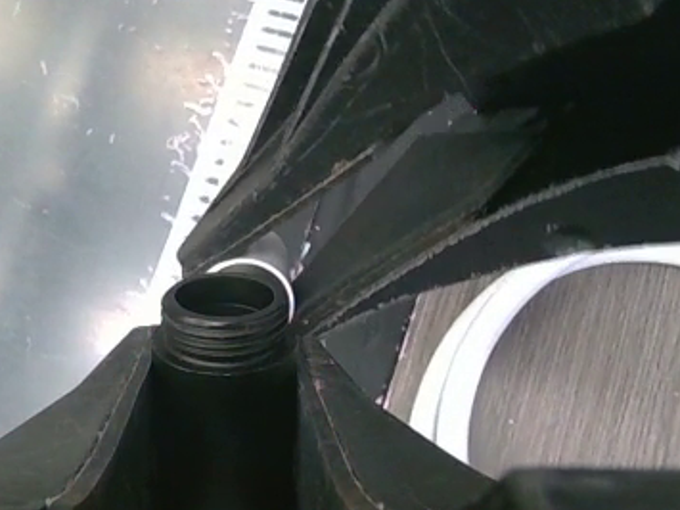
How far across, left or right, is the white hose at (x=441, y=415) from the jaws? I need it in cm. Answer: Right by 9.3cm
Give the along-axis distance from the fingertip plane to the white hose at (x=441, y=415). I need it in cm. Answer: Approximately 8.1cm
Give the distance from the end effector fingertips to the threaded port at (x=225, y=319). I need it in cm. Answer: Approximately 3.6cm
